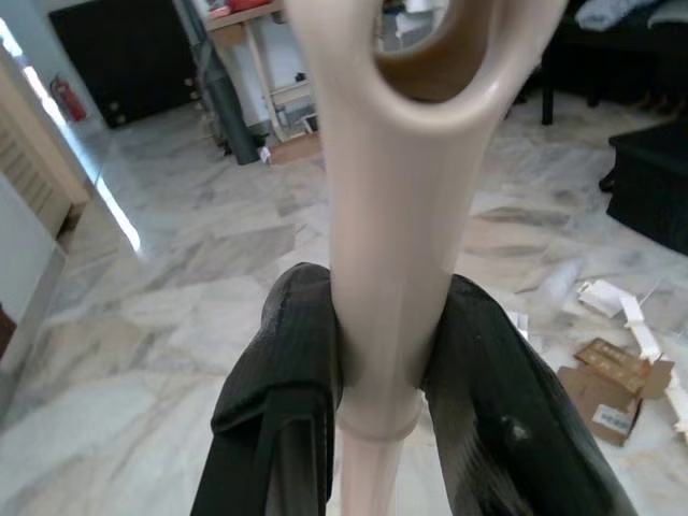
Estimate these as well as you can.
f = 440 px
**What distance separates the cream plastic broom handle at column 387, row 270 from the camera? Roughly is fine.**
Its depth is about 7 cm.

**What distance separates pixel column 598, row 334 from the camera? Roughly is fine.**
Its depth is about 100 cm.

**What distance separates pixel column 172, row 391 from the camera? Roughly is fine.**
Its depth is about 115 cm.

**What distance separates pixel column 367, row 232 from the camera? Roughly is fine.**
Its depth is about 6 cm.

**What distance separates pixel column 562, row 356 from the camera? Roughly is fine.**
Its depth is about 97 cm.

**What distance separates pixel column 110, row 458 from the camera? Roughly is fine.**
Its depth is about 102 cm.

